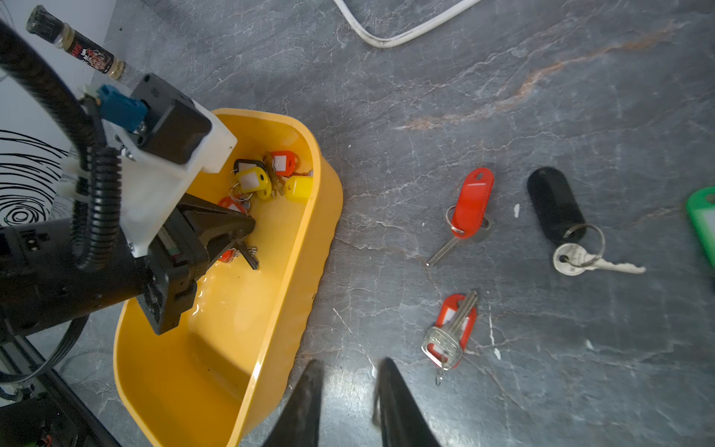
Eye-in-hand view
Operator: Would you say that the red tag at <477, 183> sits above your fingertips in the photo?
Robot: yes
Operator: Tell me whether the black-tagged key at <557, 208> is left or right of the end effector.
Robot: right
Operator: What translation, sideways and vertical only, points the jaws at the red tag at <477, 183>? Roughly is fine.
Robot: right 9 cm, up 3 cm
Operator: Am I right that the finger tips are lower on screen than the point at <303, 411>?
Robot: no
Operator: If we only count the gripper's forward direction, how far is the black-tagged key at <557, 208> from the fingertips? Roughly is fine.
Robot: 8 cm
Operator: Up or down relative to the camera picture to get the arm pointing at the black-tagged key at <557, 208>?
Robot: up
